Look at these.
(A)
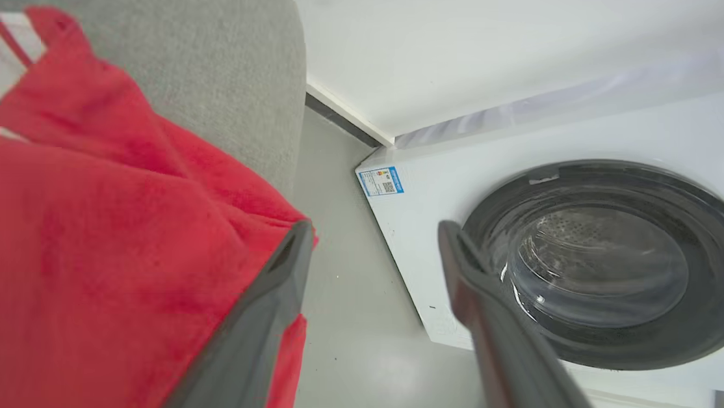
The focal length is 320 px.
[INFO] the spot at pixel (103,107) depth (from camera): 128 mm.
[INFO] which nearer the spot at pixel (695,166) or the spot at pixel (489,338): The spot at pixel (489,338).
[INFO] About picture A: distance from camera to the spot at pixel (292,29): 270 mm.
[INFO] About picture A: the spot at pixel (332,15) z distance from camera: 509 mm.
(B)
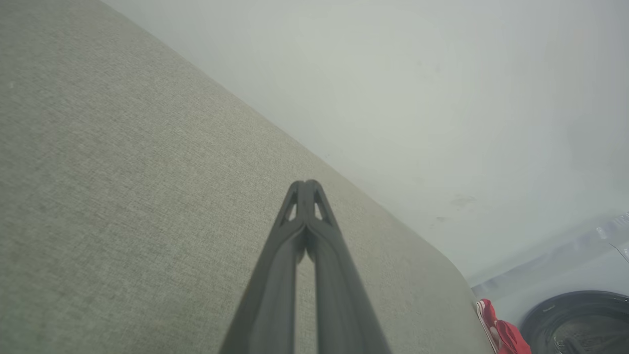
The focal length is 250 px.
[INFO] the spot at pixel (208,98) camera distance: 336 mm.
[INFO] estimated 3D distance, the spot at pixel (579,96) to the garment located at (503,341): 636 mm.
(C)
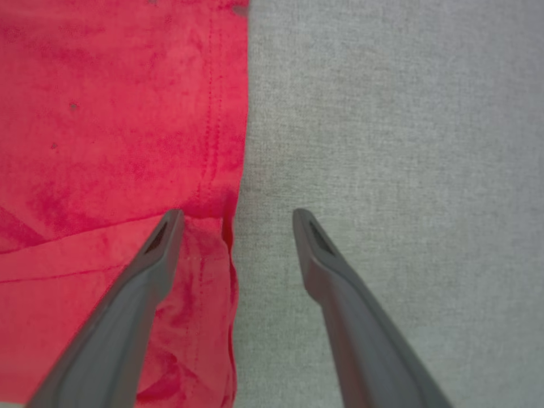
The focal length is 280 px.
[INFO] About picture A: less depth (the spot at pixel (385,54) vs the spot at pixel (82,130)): The spot at pixel (82,130).
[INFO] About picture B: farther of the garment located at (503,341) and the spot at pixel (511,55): The spot at pixel (511,55).
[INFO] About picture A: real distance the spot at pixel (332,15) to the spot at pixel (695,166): 544 mm.
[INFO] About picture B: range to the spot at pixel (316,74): 579 mm.
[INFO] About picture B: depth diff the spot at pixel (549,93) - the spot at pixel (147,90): 339 mm.
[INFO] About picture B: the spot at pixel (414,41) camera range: 536 mm.
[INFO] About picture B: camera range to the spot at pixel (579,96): 605 mm.
